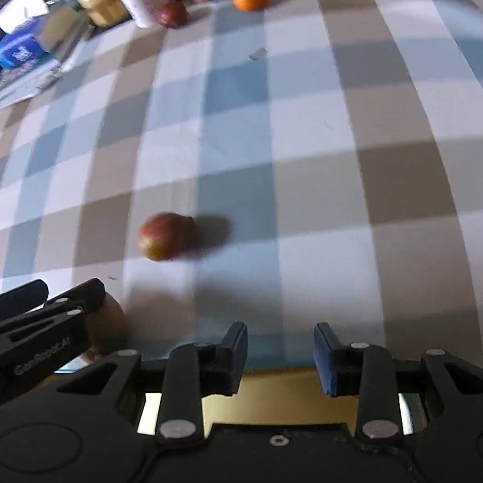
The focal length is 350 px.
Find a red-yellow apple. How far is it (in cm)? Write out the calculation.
Location: (166, 236)
Edge pixels: (168, 212), (168, 260)
Apparent size = 260 - 212 = 48 px
True size ≈ 3.4 cm
Depth = focal length × true size / apparent size = 350 × 3.4 / 48 = 24.8 cm
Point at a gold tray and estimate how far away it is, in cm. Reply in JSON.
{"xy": [272, 398], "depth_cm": 20.7}
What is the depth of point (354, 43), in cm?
29.5
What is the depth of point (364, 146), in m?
0.255
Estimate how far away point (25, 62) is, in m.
0.440
